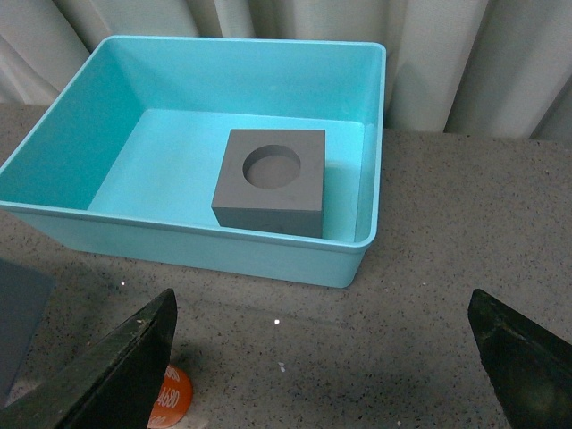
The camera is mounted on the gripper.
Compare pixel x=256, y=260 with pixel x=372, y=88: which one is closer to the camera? Pixel x=256, y=260
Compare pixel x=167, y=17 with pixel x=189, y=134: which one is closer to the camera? Pixel x=167, y=17
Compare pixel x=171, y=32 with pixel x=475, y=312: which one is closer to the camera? Pixel x=475, y=312
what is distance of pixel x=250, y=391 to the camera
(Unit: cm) Roughly 28.5 cm
